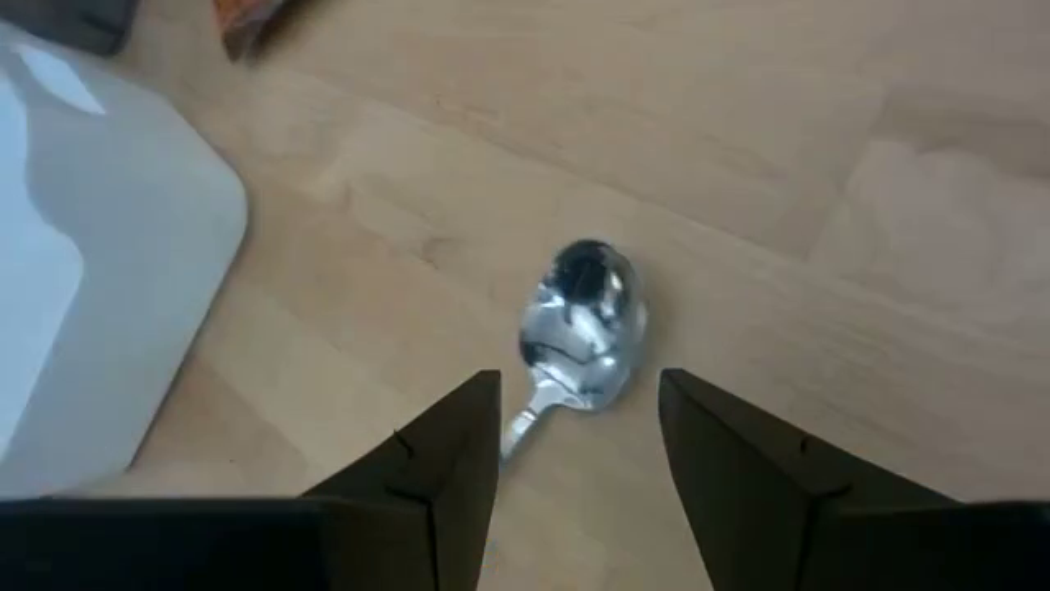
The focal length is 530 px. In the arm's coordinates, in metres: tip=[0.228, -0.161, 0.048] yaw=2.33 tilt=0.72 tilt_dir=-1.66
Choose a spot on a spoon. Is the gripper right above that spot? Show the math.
Spoon: pixel (573, 334)
Where the gripper would land: (637, 388)
Error right in the image ≈ -0.014 m
Error up in the image ≈ 0.014 m
Image right, in the arm's axes = (cos(yaw), sin(yaw)) = (cos(2.33), sin(2.33)) = (-0.688, 0.725)
Image up, in the arm's axes = (-sin(yaw), cos(yaw)) = (-0.725, -0.688)
Move = error right × image right + error up × image up = -0.014 × (-0.688, 0.725) + 0.014 × (-0.725, -0.688) = (-0.001, -0.020) m
New position = tip + move = (0.228, -0.161) + (-0.001, -0.020) = (0.227, -0.181) m
Distance to move = √((-0.001)² + (-0.020)²) = 0.02002 m
Lined up (within 0.02 m)? 0.02002 ≥ 0.02, so no
